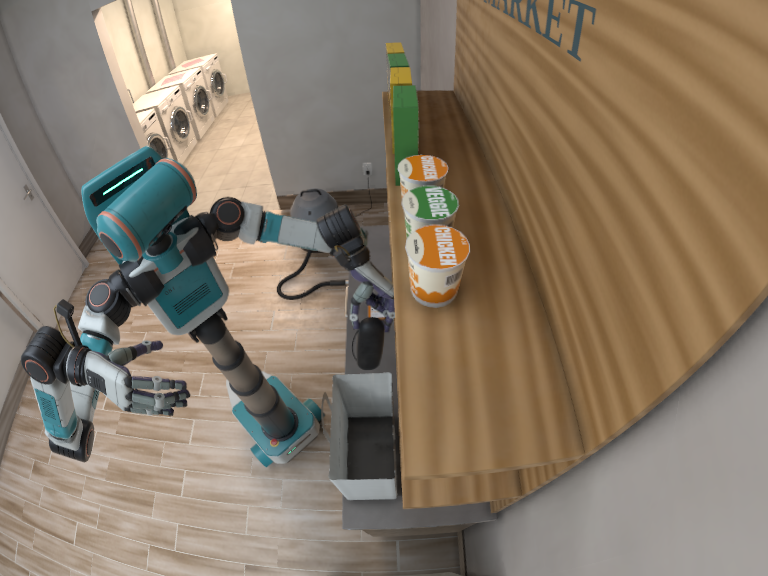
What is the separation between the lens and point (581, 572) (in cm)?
43.8

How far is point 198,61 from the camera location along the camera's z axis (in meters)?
4.371

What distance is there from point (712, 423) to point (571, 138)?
1.275ft

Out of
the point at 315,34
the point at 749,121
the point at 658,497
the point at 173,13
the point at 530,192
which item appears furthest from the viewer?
the point at 173,13

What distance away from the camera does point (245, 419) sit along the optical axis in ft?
5.957

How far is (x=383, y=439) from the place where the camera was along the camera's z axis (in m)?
1.098

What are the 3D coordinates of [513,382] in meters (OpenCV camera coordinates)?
(0.186, 0.136, 0.520)

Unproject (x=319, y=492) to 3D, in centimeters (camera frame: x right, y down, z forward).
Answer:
(-33.1, 105.0, 176.7)

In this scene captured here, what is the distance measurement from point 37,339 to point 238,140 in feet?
14.586

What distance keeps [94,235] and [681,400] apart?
4.433 m

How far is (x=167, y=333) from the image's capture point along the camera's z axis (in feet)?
8.021

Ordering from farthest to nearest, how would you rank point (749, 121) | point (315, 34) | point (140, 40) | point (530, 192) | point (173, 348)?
point (140, 40)
point (173, 348)
point (315, 34)
point (530, 192)
point (749, 121)

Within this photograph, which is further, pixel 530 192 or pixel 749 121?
pixel 530 192

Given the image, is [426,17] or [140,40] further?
[140,40]

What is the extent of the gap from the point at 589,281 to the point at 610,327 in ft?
0.242

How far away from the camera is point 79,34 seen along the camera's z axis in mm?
1779

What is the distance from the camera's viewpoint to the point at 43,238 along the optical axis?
7.761ft

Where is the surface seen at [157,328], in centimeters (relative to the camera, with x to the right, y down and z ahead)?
(-166.0, 29.7, 247.5)

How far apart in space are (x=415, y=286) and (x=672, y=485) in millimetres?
451

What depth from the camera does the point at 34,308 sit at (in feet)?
7.382

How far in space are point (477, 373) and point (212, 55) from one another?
5899 mm

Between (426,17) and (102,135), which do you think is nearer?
(426,17)

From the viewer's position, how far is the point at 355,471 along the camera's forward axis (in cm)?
103.6
